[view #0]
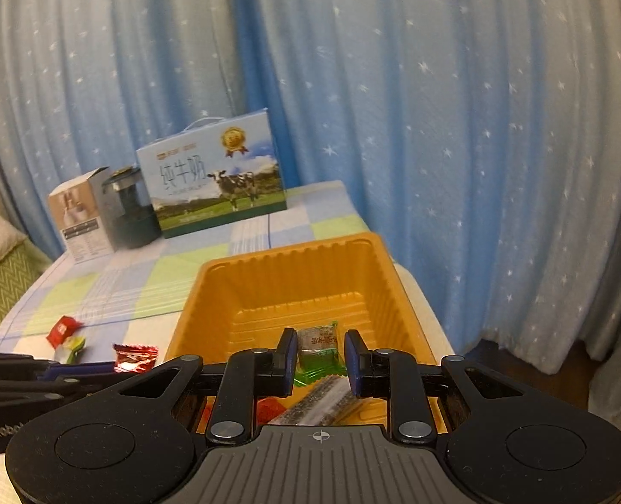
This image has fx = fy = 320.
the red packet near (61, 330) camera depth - 38 centimeters
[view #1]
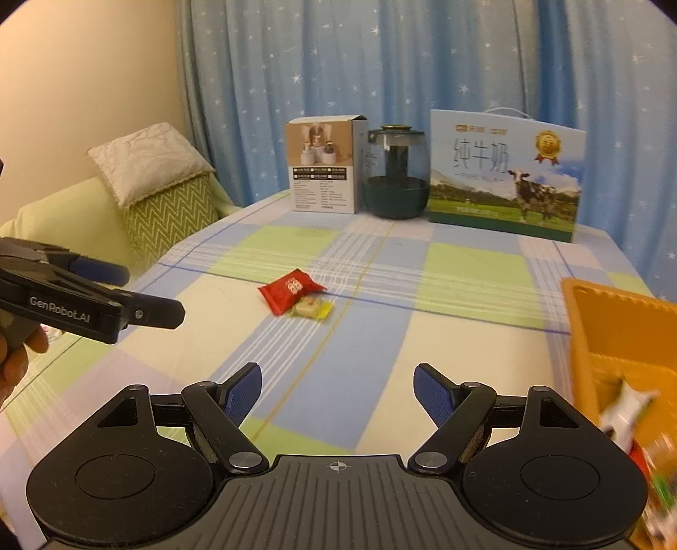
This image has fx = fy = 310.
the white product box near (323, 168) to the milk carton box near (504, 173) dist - 32 centimeters
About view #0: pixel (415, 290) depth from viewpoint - 37 centimeters
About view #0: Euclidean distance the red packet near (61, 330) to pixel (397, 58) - 85 centimeters
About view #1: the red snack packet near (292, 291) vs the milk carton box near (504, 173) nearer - the red snack packet
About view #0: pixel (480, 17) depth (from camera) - 53 centimeters
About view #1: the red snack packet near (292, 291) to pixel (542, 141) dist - 45 centimeters
